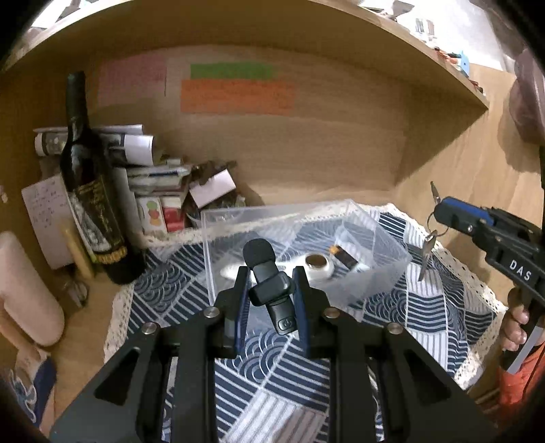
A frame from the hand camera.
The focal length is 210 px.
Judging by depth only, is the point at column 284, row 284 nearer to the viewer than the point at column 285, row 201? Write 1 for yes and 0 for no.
1

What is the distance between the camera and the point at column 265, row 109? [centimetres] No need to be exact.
It's about 34 cm away.

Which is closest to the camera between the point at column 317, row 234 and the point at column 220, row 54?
Closer: the point at column 220, row 54

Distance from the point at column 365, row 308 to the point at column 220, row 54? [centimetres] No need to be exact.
Just about 46 cm.

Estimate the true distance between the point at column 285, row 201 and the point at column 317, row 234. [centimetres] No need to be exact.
The distance is about 11 cm.

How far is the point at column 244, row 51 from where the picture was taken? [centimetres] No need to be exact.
I'd estimate 27 cm.

